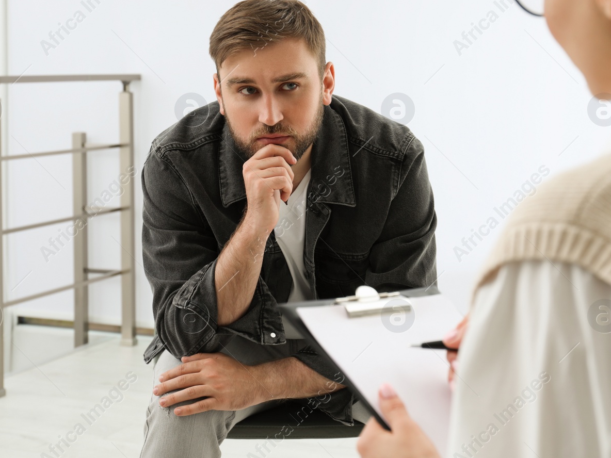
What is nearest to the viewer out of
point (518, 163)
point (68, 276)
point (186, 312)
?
point (186, 312)

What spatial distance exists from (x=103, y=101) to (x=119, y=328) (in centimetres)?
100

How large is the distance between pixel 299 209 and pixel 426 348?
0.68m

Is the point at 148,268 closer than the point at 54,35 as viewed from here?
Yes

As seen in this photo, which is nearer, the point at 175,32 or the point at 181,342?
the point at 181,342

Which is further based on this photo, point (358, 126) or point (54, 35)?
point (54, 35)

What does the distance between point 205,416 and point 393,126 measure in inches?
27.2

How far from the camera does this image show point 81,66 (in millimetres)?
3169

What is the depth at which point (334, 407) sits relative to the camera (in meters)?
1.42

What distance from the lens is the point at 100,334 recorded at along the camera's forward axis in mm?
3381

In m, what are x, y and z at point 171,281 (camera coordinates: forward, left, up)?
(1.44, 0.25, -0.10)

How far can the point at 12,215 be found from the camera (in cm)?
333

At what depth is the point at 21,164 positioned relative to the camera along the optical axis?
326 cm

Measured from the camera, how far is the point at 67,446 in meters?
2.26

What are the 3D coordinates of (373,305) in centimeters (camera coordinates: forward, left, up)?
(102, -9, -10)

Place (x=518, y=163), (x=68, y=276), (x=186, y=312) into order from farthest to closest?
(x=68, y=276) → (x=518, y=163) → (x=186, y=312)

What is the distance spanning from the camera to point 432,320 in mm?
1014

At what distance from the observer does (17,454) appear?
2184 millimetres

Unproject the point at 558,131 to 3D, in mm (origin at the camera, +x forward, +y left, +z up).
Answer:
(2697, -898, 348)

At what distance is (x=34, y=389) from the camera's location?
107 inches

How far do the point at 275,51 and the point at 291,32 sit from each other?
5 centimetres

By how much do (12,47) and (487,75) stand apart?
6.58 ft

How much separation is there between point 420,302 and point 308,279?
1.57ft
